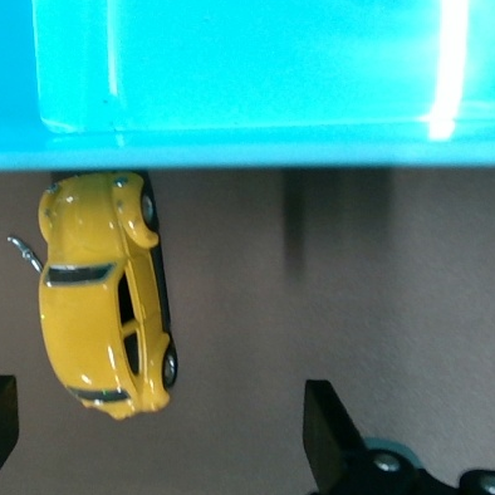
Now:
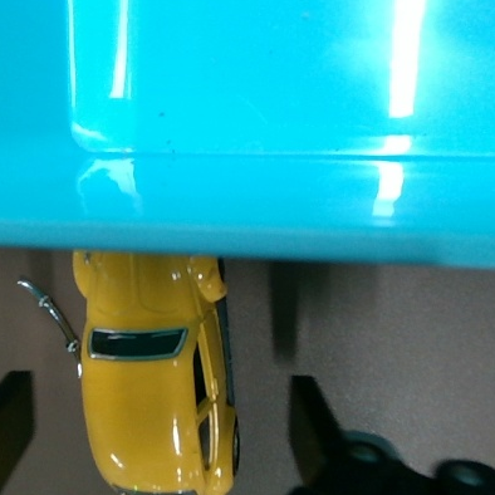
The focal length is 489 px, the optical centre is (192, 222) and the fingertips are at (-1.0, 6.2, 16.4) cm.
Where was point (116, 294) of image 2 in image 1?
[67, 240]
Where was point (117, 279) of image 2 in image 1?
[68, 228]
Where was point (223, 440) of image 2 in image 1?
[151, 356]
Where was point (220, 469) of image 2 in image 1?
[152, 381]
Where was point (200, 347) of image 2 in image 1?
[127, 277]
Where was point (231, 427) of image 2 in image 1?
[162, 348]
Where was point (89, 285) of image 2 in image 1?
[49, 233]
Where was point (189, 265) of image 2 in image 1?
[119, 217]
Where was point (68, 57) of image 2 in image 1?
[34, 57]
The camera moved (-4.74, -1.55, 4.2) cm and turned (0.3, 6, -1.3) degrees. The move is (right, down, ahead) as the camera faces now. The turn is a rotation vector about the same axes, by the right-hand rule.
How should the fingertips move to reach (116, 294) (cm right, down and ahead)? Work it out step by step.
Same point in image 1: (67, 240)
Lens distortion: small
Without the rotation = (67, 240) rotated by (-0.3, -6, 1.3) degrees = (10, 240)
Disparity in x = 10 - 116 = -106 px
Pixels from centre = 10 - 192 = -182 px
Depth = (focal length × move right - pixels from centre × move ahead) / disparity = (489 × (-4.74) - (-182) × 4.2) / (-106) = (-2317.86 - (-764.4)) / (-106) = -1553.46 / (-106) = 14.7 cm
Right of the camera = (x - centre x) × depth / focal length = (116 - 192) × 14.7 / 489 = -2.3 cm
Down from the camera = (y - centre y) × depth / focal length = (294 - 222) × 14.7 / 489 = 2.2 cm
From the fingertips = (right, down, depth) - fingertips = (-2.3, 2.2, 14.7) - (-1.0, 6.2, 16.4) = (-1.3, -4.0, -1.7) cm
Would closing now pinch that exact spot? no
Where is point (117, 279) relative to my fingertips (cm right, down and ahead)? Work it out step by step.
Same point in image 1: (68, 228)
Lens distortion: small
Without the rotation = (68, 228) rotated by (-0.3, -6, 1.3) degrees = (12, 227)
Disparity in x = 12 - 117 = -105 px
Pixels from centre = 12 - 192 = -180 px
Depth = (focal length × move right - pixels from centre × move ahead) / disparity = (489 × (-4.74) - (-180) × 4.2) / (-105) = (-2317.86 - (-756)) / (-105) = -1561.86 / (-105) = 14.9 cm
Right of the camera = (x - centre x) × depth / focal length = (117 - 192) × 14.9 / 489 = -2.3 cm
Down from the camera = (y - centre y) × depth / focal length = (279 - 222) × 14.9 / 489 = 1.7 cm
From the fingertips = (right, down, depth) - fingertips = (-2.3, 1.7, 14.9) - (-1.0, 6.2, 16.4) = (-1.3, -4.5, -1.5) cm
Would closing now pinch that exact spot? no
